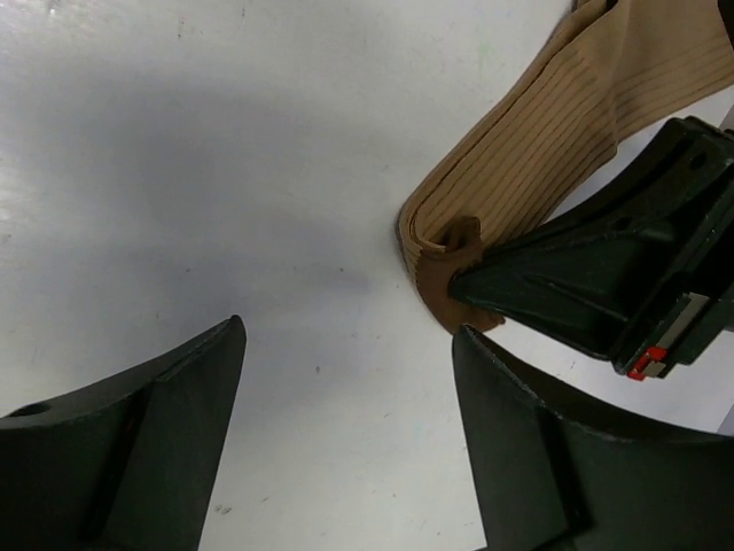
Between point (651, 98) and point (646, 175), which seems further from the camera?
point (651, 98)

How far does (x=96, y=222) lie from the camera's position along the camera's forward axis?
14.6cm

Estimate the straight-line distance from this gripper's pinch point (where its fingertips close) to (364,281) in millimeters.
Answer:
64

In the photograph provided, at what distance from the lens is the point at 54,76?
126 mm

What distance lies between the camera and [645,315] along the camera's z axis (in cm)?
18.8

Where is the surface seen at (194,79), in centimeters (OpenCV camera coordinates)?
(-5.5, -6.4, 14.4)

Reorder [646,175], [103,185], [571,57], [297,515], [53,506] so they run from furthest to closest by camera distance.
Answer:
[297,515]
[571,57]
[646,175]
[103,185]
[53,506]

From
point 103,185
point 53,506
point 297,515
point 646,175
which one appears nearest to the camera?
point 53,506

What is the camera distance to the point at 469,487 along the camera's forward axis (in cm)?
33.4

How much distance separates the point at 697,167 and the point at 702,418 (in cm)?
56.2

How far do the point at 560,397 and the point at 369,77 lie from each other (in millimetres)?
139

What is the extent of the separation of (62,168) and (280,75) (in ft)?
0.25

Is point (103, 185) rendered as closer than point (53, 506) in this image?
No

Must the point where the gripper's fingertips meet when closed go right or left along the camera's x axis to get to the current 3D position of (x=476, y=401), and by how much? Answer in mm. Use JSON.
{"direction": "right", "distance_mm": 35}

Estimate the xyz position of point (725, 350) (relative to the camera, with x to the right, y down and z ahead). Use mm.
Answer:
(420, 84, 517)

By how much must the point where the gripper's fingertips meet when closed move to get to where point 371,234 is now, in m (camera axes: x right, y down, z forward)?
(0.008, -0.037, 0.053)

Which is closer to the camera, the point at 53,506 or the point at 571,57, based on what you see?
the point at 53,506

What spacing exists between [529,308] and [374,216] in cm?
8.6

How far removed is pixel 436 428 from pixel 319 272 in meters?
0.15

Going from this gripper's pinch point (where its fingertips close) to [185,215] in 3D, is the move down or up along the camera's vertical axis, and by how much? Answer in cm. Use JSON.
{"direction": "up", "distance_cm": 4.0}

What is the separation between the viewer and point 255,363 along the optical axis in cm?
19.7

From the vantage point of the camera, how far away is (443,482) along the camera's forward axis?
313 mm

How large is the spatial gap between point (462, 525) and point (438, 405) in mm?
141

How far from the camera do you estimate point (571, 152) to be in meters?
0.24

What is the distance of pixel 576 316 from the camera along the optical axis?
21.0 centimetres

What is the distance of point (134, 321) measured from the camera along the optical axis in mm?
164

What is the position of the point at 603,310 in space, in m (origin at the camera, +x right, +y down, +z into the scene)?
(0.107, 0.014, 0.199)
